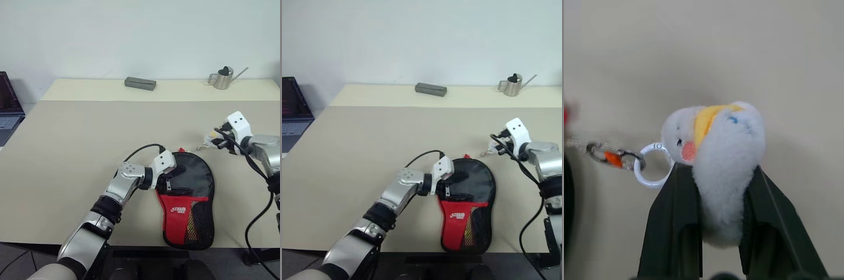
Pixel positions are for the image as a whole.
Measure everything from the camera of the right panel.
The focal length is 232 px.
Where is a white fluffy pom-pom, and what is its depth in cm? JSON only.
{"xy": [719, 157], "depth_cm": 6.7}
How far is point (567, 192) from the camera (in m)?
0.150
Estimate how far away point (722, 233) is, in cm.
6.7
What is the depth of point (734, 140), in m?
0.069
